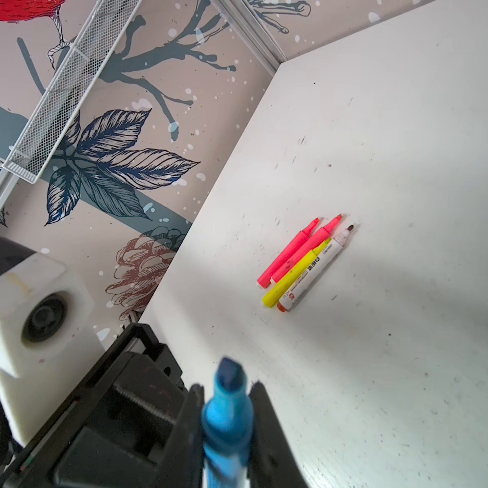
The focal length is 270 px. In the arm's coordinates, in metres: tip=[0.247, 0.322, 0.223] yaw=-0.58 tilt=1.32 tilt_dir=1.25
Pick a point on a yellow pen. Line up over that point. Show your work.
Yellow pen: pixel (296, 275)
Where the gripper would land: (425, 454)
Offset right in the picture ≈ -0.066 m
Offset up in the picture ≈ 0.181 m
Picture right, in the arm's axes = (cos(yaw), sin(yaw)) = (cos(-0.58), sin(-0.58)) = (0.836, -0.548)
Picture up, in the arm's axes = (-sin(yaw), cos(yaw)) = (0.548, 0.836)
Move = offset right × picture right + offset up × picture up = -0.066 × (0.836, -0.548) + 0.181 × (0.548, 0.836) = (0.044, 0.187) m
Target = tip + move = (0.247, 0.322) + (0.044, 0.187) = (0.291, 0.509) m
Distance to move = √(0.044² + 0.187²) = 0.192 m
Already lined up (within 0.02 m)? 0.192 ≥ 0.02, so no
